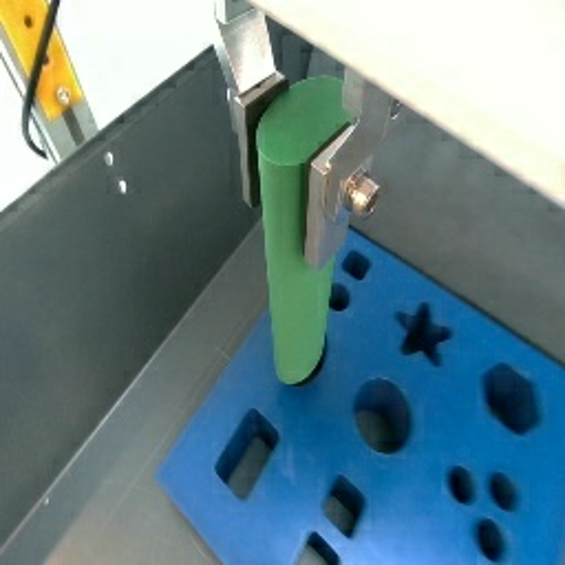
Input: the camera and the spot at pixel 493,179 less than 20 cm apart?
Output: No.
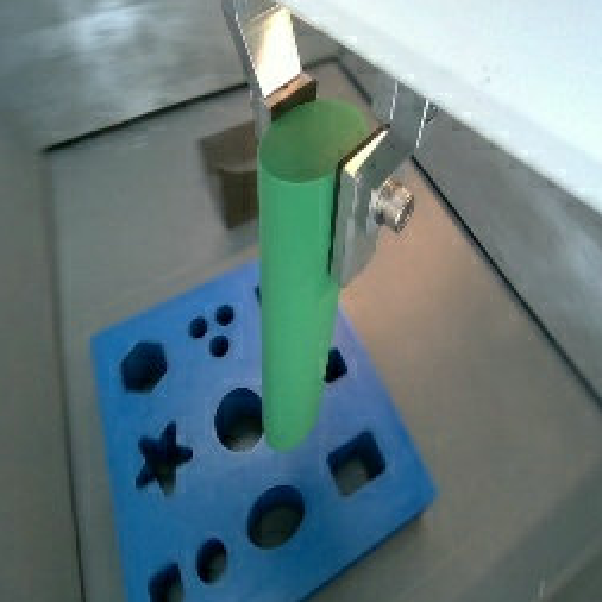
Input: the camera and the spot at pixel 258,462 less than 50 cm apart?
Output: Yes.
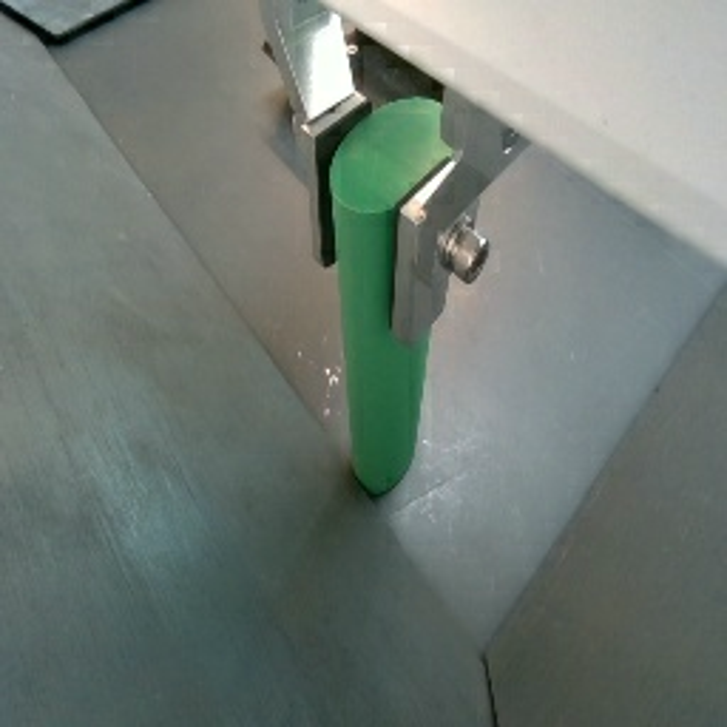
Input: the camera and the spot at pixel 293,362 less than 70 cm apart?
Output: Yes.
